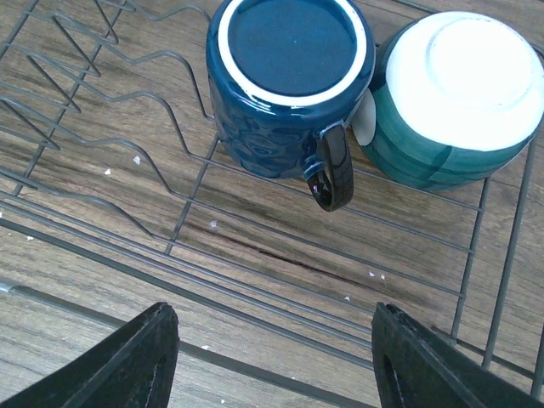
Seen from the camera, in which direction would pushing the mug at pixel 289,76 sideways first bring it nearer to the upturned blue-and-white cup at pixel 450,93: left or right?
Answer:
Right
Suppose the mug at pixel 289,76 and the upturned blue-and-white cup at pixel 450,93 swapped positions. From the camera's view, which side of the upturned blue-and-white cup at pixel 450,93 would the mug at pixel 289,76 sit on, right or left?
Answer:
Right
